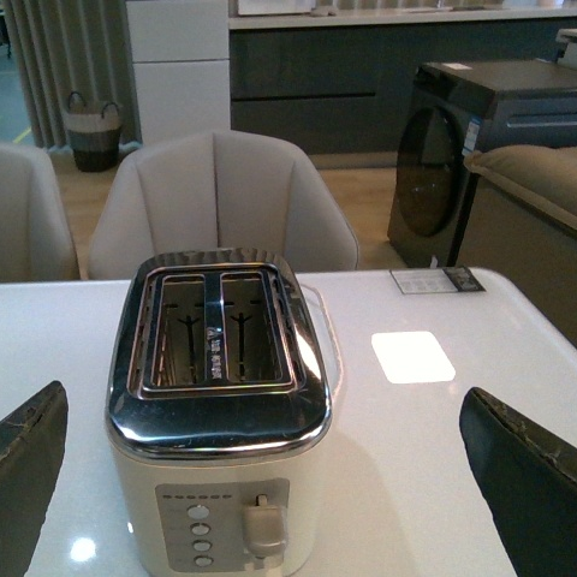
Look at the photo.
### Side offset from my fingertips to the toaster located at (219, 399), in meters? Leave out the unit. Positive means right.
-0.011

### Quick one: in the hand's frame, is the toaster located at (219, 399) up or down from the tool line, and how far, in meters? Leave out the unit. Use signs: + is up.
-0.142

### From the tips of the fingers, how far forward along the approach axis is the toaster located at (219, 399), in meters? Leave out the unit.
0.156

